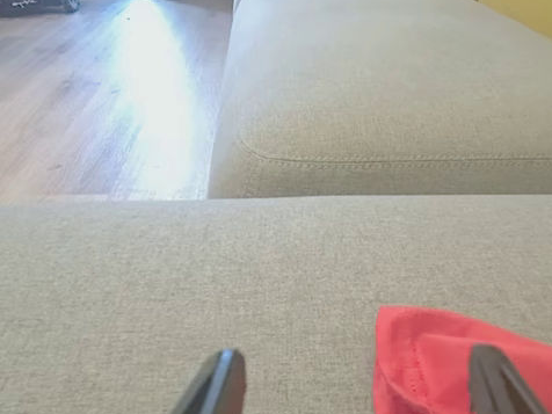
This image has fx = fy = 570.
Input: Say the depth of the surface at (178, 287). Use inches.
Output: 11.2 inches or so.
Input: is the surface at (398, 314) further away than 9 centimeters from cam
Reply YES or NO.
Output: YES
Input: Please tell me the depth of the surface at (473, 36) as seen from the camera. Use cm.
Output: It's roughly 90.4 centimeters from the lens.
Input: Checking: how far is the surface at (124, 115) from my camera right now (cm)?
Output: 174.3 centimeters from the camera.
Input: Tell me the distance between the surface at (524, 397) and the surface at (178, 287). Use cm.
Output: About 22.3 centimeters apart.
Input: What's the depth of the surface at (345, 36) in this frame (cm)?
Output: Its depth is about 86.5 centimeters.
